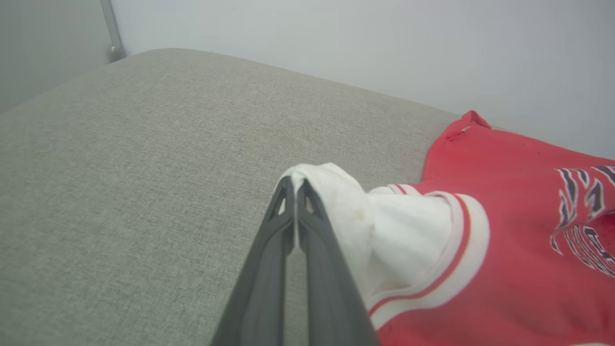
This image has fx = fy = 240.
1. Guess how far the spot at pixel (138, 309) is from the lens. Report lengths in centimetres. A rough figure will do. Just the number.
13
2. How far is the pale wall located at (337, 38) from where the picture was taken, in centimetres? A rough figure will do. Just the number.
54
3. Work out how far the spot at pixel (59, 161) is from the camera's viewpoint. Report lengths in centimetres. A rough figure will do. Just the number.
18
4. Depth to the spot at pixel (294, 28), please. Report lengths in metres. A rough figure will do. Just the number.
0.54
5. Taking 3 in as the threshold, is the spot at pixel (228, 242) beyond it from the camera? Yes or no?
Yes
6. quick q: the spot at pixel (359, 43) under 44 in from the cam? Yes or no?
Yes
